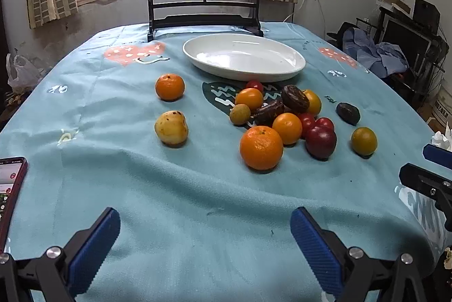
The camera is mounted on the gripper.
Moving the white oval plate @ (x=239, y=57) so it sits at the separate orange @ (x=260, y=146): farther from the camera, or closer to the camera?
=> closer
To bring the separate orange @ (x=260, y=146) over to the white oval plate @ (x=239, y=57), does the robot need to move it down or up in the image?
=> up
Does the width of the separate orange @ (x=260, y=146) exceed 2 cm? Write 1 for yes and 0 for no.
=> 1
